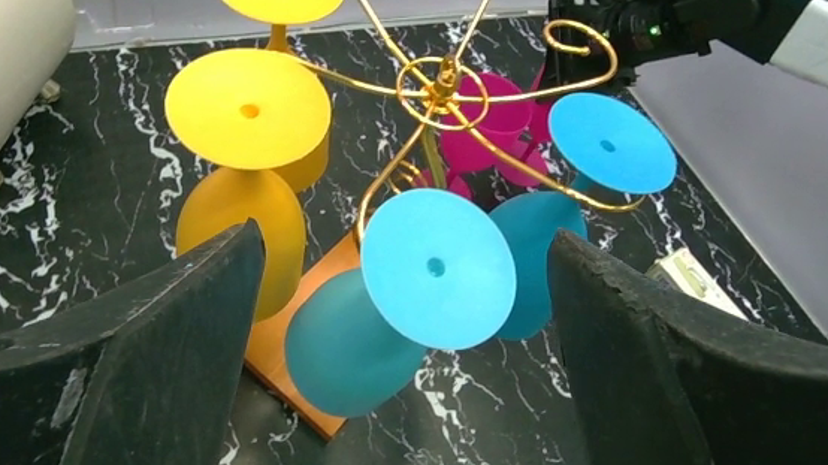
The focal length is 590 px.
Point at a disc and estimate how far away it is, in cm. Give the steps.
Position in the image: (438, 269)
Edge pixels: (438, 190), (438, 347)
Size in pixels = 347 - 190 = 157 px
Physical size ≈ 7.3 cm
Distance from the camera = focal length · physical size / size in pixels = 590 · 7.3 / 157 = 27.4 cm
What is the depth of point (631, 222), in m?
0.77
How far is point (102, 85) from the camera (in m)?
0.67
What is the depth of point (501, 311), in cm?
25.8
